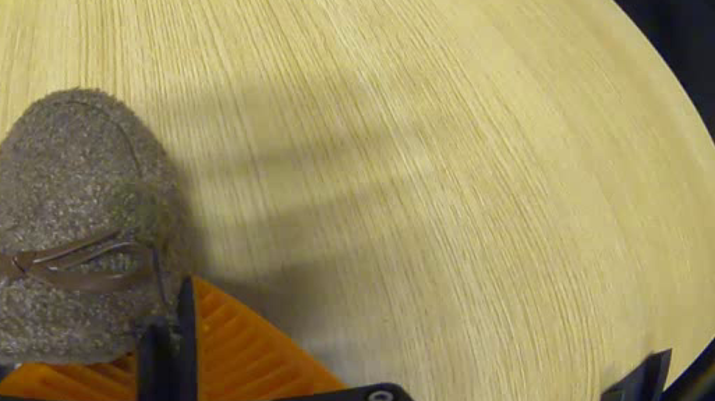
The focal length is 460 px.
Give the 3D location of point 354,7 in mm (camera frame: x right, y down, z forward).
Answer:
(5, -141, 277)

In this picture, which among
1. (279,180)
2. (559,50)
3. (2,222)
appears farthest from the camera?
(559,50)

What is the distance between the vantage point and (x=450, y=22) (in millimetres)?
288

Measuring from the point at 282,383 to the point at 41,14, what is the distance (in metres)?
0.304

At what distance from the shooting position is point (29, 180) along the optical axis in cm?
12.2

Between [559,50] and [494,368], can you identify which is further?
[559,50]

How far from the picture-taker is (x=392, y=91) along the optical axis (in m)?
0.256

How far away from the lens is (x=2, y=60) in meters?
0.209

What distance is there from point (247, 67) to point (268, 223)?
106 millimetres

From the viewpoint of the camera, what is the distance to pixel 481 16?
11.72 inches

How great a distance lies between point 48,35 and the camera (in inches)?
8.82

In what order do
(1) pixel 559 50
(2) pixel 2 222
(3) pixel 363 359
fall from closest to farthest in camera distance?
1. (2) pixel 2 222
2. (3) pixel 363 359
3. (1) pixel 559 50

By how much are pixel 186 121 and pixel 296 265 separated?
0.103 m

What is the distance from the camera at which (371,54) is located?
264mm

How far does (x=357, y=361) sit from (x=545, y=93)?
0.212 m

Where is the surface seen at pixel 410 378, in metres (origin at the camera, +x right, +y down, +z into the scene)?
(0.032, 0.091, 0.193)

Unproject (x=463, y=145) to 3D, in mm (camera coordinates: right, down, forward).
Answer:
(60, -31, 251)

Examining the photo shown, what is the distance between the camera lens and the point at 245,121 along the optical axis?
229 millimetres

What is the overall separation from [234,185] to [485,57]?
18.6cm

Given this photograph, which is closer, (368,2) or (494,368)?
(494,368)

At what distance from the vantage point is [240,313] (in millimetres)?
133

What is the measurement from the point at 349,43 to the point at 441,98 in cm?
6.7

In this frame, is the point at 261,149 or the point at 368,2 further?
the point at 368,2
